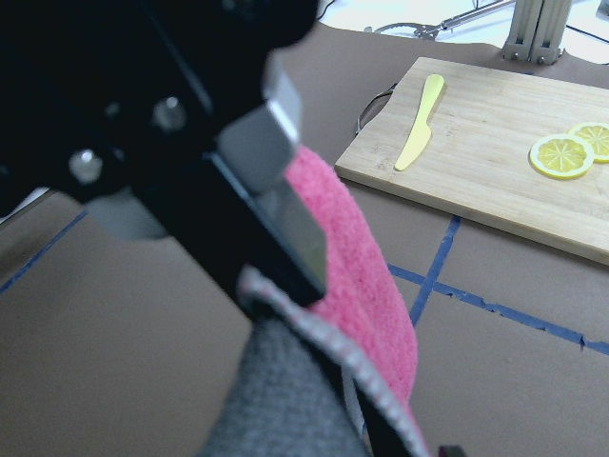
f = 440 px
Operator: Let me know the depth of the spot at (169, 300). A rough figure will do.
Robot: 43 cm
Operator: By how much does the camera's distance to the spot at (227, 288) exceed its distance to the spot at (270, 46)? A rough figure will do.
Robot: 2 cm
Operator: How far is the spot at (10, 335) away from the spot at (169, 300)? A rough figure will do.
Robot: 16 cm
Operator: Which is the more faraway one, the spot at (10, 335) or the spot at (241, 225)?
Robot: The spot at (10, 335)
Operator: what is distance of the spot at (261, 36) to the camera
A rough figure will do.
Robot: 7 cm
